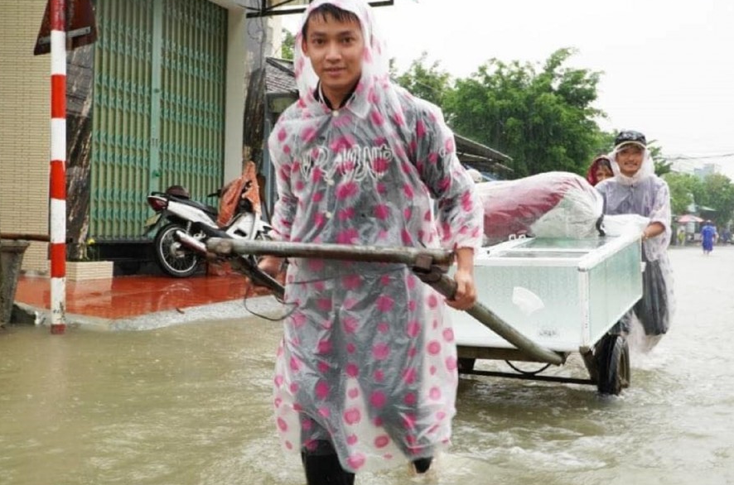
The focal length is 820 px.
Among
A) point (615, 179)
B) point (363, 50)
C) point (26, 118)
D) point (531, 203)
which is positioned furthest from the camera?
point (26, 118)

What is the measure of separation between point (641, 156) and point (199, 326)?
3.60 m

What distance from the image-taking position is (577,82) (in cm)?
2807

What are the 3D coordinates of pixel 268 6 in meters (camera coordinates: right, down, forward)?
(-1.41, -3.37, 11.67)

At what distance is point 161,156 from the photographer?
10.3 meters

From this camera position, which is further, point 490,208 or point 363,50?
point 490,208

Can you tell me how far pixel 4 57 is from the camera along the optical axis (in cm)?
820

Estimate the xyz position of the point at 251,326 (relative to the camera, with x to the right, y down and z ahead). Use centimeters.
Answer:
(-98, 71, 693)

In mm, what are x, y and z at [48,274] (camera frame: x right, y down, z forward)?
(-3279, 328, 8382)

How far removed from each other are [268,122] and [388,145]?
10.2 m

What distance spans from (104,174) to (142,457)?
22.1 feet

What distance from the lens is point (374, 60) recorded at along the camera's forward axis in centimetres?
249

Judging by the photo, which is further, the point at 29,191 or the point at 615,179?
the point at 29,191

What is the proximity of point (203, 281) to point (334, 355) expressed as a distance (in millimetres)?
6920

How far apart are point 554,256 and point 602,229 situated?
3.28ft

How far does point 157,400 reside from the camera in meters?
4.11

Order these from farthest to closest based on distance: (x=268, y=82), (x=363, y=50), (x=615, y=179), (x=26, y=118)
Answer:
(x=268, y=82) > (x=26, y=118) > (x=615, y=179) > (x=363, y=50)

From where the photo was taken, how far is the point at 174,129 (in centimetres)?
1058

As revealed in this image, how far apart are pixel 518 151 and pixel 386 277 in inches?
1020

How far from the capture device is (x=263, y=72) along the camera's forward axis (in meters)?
12.0

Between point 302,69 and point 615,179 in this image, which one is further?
point 615,179

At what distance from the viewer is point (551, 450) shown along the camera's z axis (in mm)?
3526

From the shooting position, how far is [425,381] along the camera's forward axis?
2.63m
